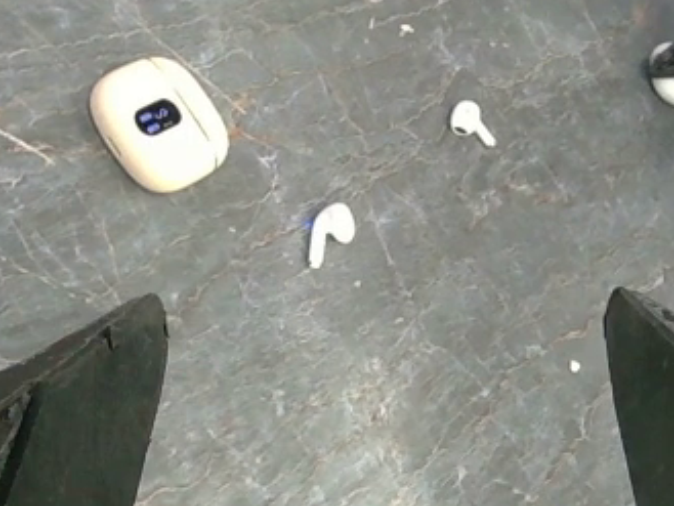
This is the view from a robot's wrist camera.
Q1. Is the width of the white charging case located at <158, 121> larger than 3 cm? (Y/N)
A1. Y

Q2. Left or right: which way does the small pale stemmed plastic earbud located at <468, 117> travel to reach the white earbud located at <334, 220> in this shot?
A2. Left

Q3. The white charging case located at <158, 121> is fixed in place; which horizontal direction should the white earbud located at <334, 220> be shifted to reach it?
A3. Left

Q4. In this photo, which way must the white earbud located at <334, 220> travel vertically to reach the white charging case located at <158, 121>: up or down?
A4. Up

